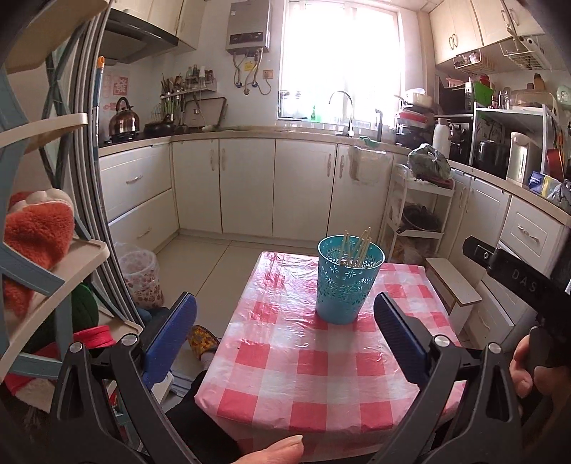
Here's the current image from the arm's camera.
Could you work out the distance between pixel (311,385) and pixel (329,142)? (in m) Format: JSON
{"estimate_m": 1.24}
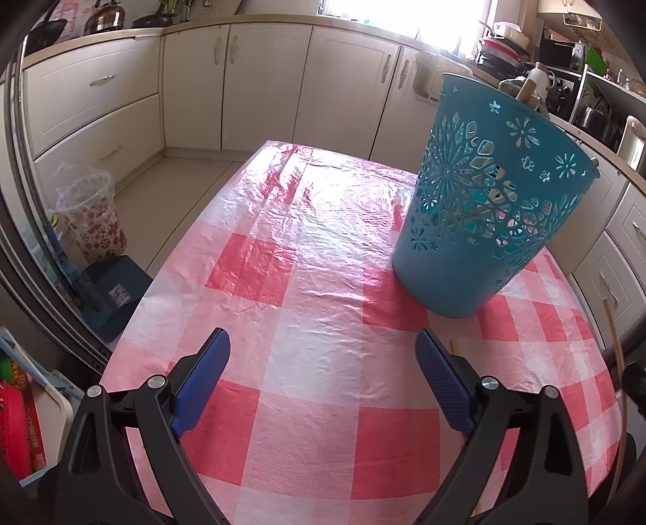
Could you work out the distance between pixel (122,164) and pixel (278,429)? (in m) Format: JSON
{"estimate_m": 1.26}
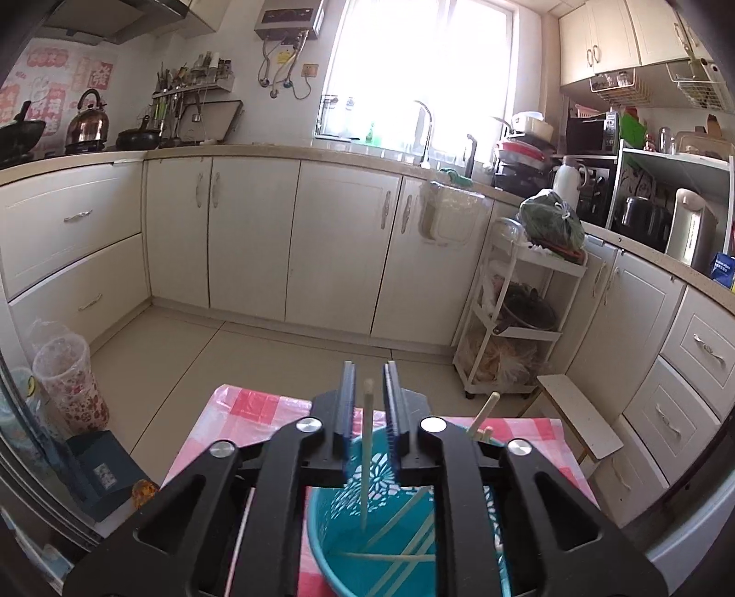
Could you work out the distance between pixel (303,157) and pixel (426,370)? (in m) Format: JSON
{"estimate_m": 0.99}
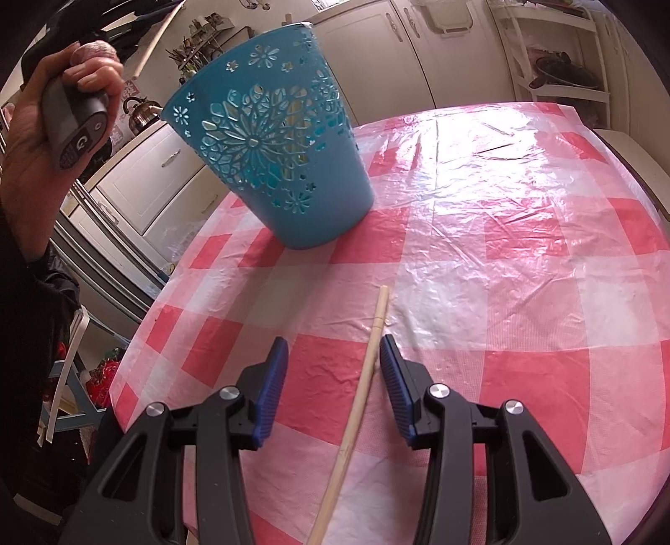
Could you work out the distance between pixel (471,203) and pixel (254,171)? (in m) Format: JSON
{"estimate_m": 0.15}
